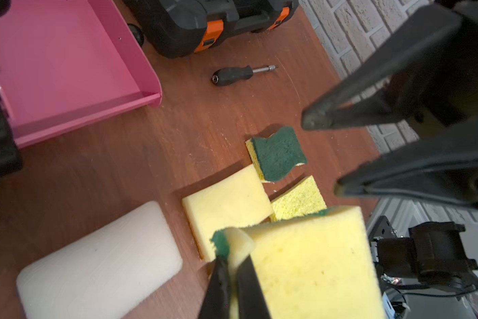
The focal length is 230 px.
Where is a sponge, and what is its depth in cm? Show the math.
Pixel: (277, 153)
Opposite edges: (269, 137), (286, 175)
Apparent size = √((286 − 269)² + (175 − 137)²) = 42 px
Physical size ≈ 6.3 cm
Distance from the camera = focal length × physical size / apparent size = 230 × 6.3 / 42 = 34.5 cm
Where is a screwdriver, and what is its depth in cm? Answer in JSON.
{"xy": [229, 74], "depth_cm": 37.2}
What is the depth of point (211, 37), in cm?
34.0
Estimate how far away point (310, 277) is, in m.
0.117
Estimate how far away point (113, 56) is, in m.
0.291
